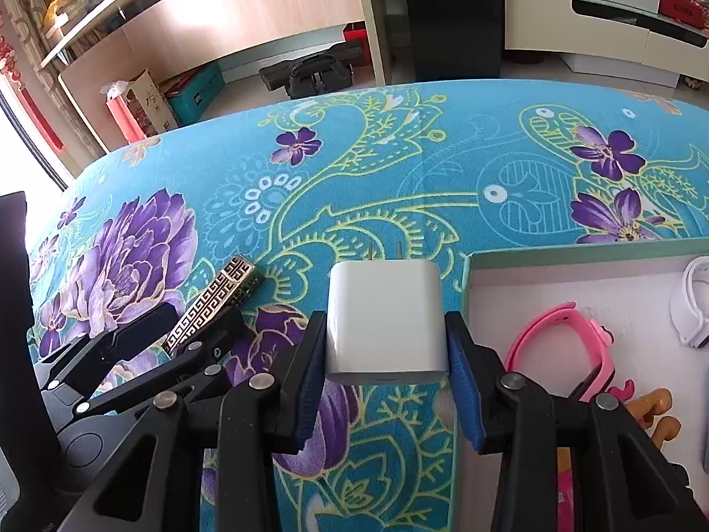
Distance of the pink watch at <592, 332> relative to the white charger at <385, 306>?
10.0 centimeters.
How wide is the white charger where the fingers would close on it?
3.9 centimeters.
